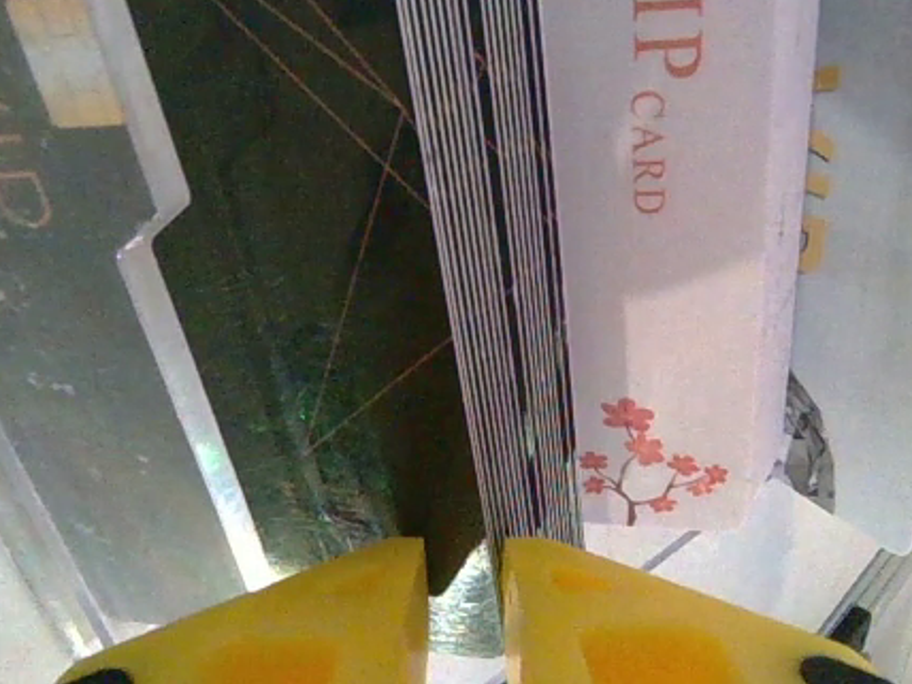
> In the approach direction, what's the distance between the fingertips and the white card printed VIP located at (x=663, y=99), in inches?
It's 0.3 inches.
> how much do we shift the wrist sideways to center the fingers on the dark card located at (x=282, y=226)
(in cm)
Estimate: 1.5 centimeters to the left.
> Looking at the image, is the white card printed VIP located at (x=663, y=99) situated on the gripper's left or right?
I'm going with right.
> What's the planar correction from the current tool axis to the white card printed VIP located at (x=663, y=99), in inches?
Shift 0.7 inches to the right and 2.0 inches up.
